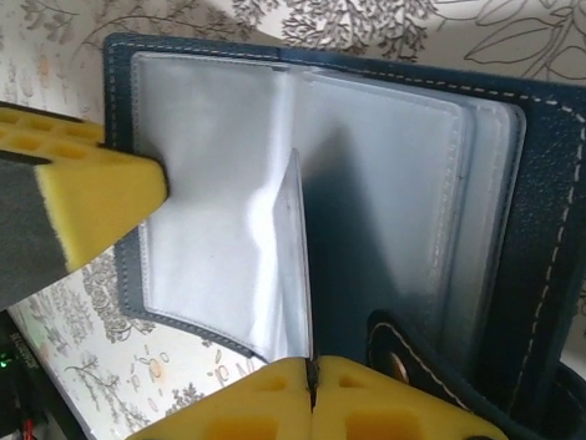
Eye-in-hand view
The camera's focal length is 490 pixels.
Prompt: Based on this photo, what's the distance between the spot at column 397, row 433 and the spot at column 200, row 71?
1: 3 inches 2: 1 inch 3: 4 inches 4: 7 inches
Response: 3

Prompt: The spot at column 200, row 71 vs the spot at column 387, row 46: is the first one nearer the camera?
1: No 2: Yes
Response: 1

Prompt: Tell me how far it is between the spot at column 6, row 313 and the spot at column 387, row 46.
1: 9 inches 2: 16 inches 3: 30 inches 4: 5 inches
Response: 2

